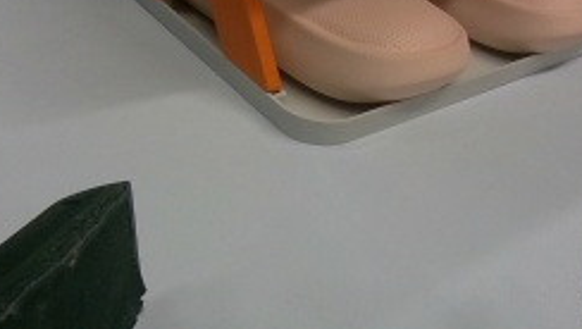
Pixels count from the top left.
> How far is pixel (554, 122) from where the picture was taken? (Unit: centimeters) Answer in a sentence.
Pixel (554, 122) is at a depth of 25 cm.
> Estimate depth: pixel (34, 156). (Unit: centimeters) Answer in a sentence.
From the viewpoint of this photo, pixel (34, 156) is 19 cm away.
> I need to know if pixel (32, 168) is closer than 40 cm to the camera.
Yes.
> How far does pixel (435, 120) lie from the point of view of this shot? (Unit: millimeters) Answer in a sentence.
Pixel (435, 120) sits 239 mm from the camera.
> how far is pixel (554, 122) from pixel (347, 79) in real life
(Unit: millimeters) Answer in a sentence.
The direct distance between pixel (347, 79) and pixel (554, 122) works out to 111 mm.
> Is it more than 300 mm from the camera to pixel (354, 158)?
No.
